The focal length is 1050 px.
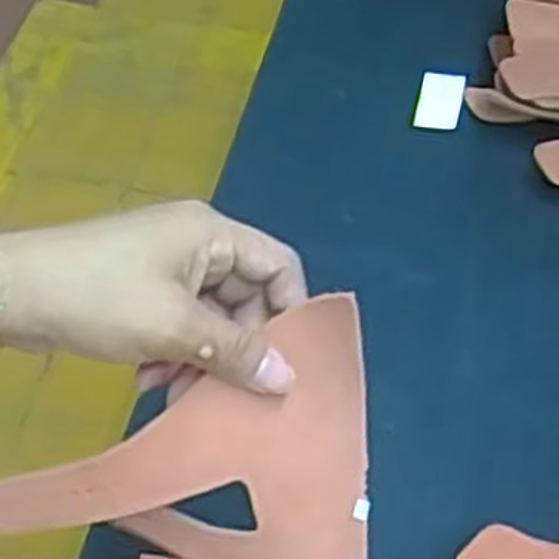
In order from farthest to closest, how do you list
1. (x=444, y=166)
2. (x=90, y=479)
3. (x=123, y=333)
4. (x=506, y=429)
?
(x=444, y=166)
(x=506, y=429)
(x=90, y=479)
(x=123, y=333)

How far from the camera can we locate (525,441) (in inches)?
24.13

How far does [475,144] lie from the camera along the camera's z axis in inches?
29.02

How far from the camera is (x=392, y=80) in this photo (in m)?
0.766

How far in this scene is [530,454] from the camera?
1.994 ft

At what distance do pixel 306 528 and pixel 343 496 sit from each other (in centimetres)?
2.3

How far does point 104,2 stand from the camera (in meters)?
1.950

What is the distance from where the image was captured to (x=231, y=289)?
0.439 metres

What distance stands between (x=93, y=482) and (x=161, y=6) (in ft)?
5.249

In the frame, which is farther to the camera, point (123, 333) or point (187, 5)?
point (187, 5)

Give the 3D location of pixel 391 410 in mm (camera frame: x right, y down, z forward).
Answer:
(66, 77, 620)

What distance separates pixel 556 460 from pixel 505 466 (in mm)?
30

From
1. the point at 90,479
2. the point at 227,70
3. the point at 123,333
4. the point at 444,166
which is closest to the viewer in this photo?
the point at 123,333

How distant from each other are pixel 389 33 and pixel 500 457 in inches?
13.66

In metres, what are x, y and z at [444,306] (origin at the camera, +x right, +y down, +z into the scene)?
(0.105, 0.018, 0.668)

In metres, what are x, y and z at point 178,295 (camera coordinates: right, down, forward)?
(-0.038, 0.006, 0.398)

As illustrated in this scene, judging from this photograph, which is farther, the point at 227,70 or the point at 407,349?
the point at 227,70

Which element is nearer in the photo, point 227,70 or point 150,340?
point 150,340

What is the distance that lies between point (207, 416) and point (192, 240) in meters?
0.074

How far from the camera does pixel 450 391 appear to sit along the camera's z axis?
634 mm

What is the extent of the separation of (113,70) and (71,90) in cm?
8.1

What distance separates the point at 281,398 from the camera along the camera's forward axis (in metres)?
0.425

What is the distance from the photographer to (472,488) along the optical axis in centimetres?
60.2
